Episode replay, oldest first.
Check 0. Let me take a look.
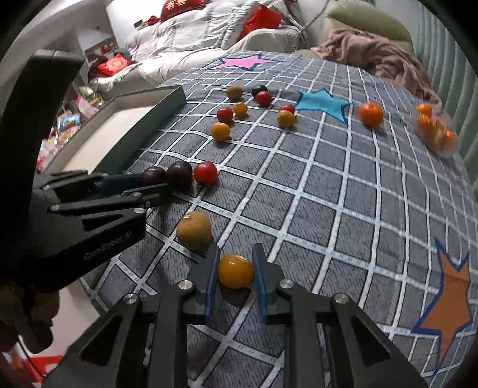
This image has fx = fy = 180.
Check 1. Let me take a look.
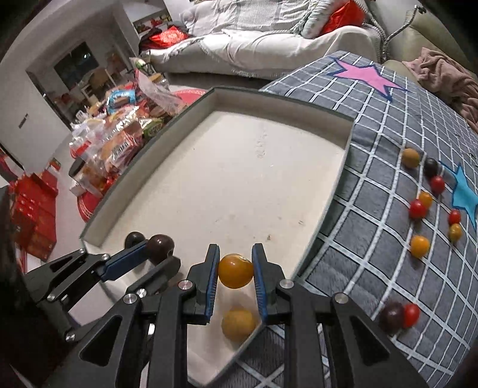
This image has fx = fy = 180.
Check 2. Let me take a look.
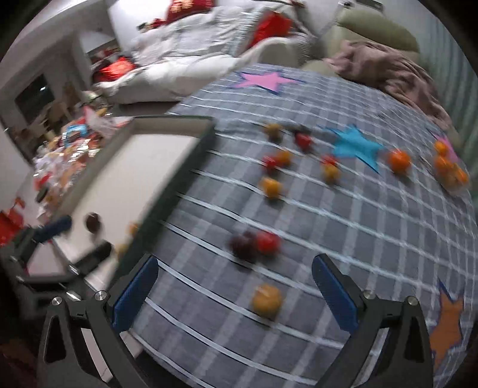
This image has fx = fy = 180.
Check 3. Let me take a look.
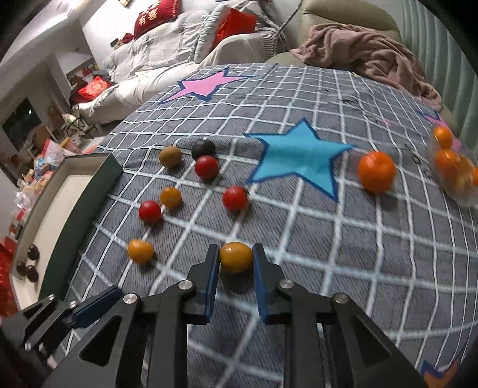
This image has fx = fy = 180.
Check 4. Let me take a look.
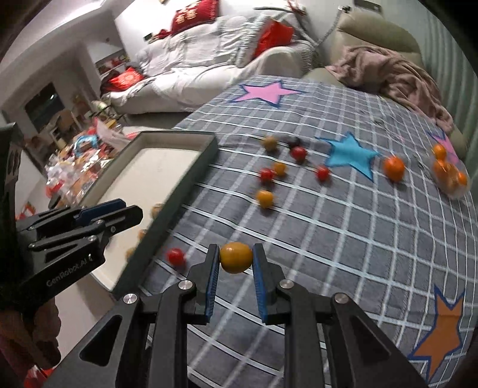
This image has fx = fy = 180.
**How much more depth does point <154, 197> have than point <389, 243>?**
4.4 inches

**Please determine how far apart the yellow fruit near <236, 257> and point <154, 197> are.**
8.4 inches

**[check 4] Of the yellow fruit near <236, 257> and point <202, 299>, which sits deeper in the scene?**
the yellow fruit near <236, 257>

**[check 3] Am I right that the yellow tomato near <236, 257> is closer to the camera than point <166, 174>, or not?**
yes

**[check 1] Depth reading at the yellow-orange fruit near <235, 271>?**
4.1 inches

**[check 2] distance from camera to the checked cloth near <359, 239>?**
6.5 inches

